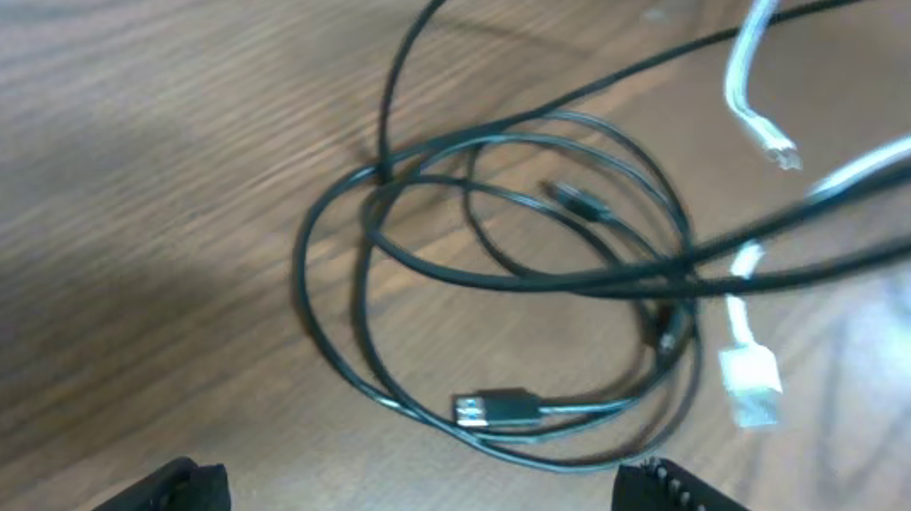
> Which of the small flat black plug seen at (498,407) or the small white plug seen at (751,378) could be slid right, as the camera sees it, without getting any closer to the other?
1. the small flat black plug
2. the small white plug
2
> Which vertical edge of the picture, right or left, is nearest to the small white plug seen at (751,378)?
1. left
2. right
2
